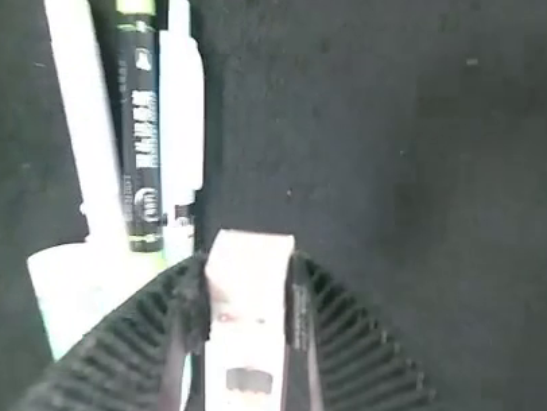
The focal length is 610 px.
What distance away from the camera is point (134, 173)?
0.619ft

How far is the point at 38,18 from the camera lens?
19.2 centimetres

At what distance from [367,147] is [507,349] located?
90 millimetres

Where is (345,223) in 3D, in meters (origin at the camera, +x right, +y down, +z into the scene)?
(0.025, 0.006, 0.207)

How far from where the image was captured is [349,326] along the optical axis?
110mm

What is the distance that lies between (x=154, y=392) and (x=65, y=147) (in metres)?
0.129

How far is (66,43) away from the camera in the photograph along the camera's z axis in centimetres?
18.1

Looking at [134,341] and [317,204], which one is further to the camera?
[317,204]

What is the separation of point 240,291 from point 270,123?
0.085 metres

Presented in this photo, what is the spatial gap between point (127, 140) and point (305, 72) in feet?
0.197

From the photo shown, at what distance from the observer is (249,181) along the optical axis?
0.204 metres

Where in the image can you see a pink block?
(247, 375)

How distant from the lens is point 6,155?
202 millimetres

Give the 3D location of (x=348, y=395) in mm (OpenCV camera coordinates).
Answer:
(11, 29, 94)

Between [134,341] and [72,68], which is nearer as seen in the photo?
[134,341]

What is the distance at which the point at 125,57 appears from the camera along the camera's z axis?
18.3 cm

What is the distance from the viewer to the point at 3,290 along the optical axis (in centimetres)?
21.3
